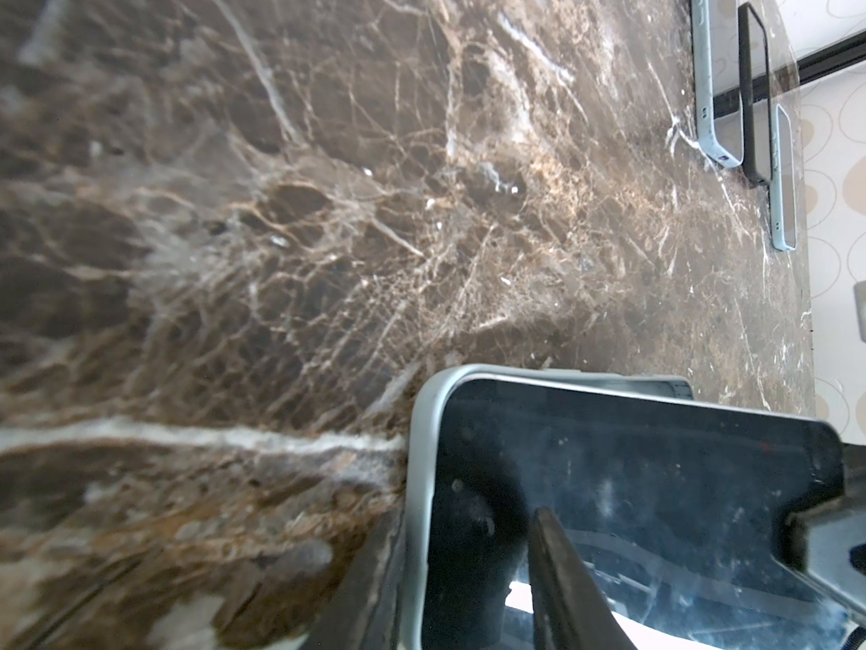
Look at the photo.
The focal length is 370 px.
Prompt: gripper-frame offset to the phone at <714, 19>?
Response: right 7.4 inches, up 5.9 inches, forward 10.8 inches

